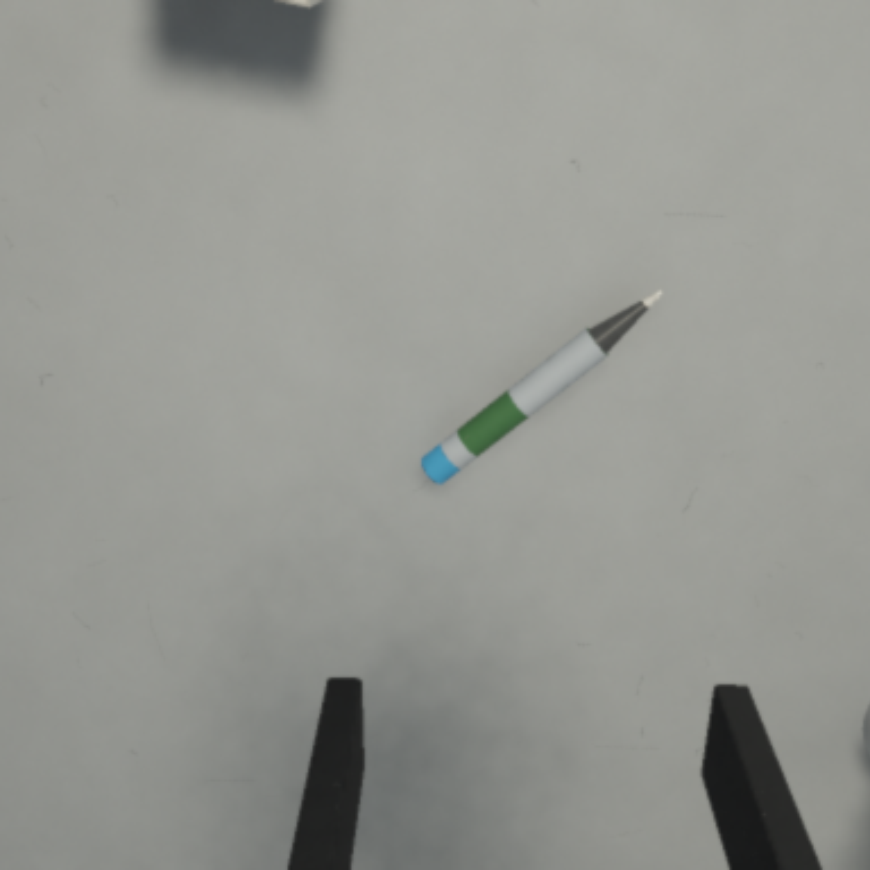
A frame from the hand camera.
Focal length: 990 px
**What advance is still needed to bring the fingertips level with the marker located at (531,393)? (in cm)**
29.4 centimetres

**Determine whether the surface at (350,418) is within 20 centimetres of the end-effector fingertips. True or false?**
false

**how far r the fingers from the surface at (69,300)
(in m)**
0.353 metres

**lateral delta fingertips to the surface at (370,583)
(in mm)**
57 millimetres to the left

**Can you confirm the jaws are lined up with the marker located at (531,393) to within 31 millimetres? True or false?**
false

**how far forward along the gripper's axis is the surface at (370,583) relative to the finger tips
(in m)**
0.313 metres

